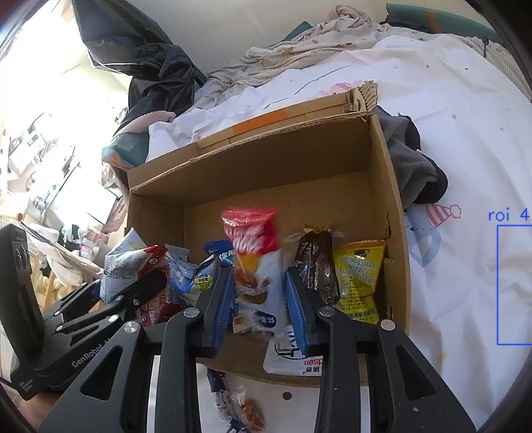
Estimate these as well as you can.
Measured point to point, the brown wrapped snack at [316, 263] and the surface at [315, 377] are 9.6 cm apart.
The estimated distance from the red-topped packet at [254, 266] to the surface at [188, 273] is 13.3 cm.
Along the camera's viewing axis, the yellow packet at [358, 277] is 15.7 cm out.
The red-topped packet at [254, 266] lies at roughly 11.5 cm from the camera.
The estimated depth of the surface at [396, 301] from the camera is 11.0 cm.
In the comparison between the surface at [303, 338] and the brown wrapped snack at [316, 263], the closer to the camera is the surface at [303, 338].
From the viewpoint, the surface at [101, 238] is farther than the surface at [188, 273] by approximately 152.4 cm.
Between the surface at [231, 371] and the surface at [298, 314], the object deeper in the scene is the surface at [231, 371].
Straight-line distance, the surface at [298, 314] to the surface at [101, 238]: 238.4 cm.
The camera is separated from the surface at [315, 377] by 11.0 cm.
